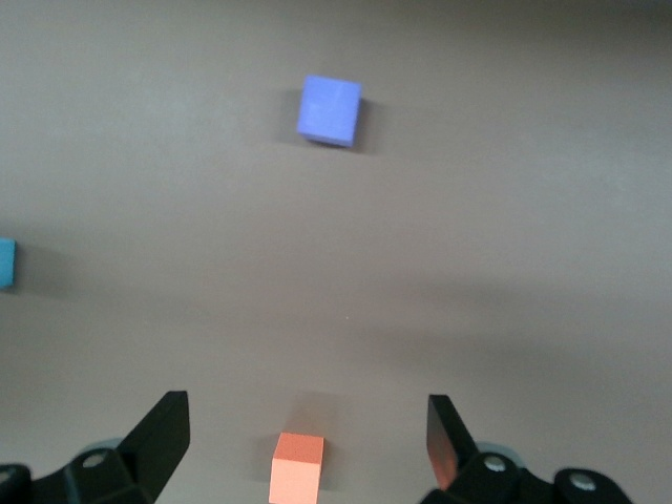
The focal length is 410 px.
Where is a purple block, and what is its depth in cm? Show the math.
Location: (329, 109)
Endpoints: (299, 106), (358, 116)
Size in the image = √((358 − 299)² + (116 − 106)²) = 60 px
True size ≈ 6.4 cm
Distance = focal length × true size ÷ size in the image = 410 × 6.4 ÷ 60 = 43.7 cm
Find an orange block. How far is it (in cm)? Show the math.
Location: (298, 467)
Endpoints: (271, 467), (321, 473)
Size in the image = √((321 − 271)² + (473 − 467)²) = 50 px
True size ≈ 6.2 cm
Distance = focal length × true size ÷ size in the image = 410 × 6.2 ÷ 50 = 50.8 cm
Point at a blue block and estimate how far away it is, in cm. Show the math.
Location: (5, 263)
Endpoints: (8, 238), (8, 289)
Size in the image = 289 − 238 = 51 px
True size ≈ 6.9 cm
Distance = focal length × true size ÷ size in the image = 410 × 6.9 ÷ 51 = 55.5 cm
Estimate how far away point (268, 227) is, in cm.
51.3
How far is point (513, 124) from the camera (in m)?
0.482
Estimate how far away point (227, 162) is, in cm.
50.3
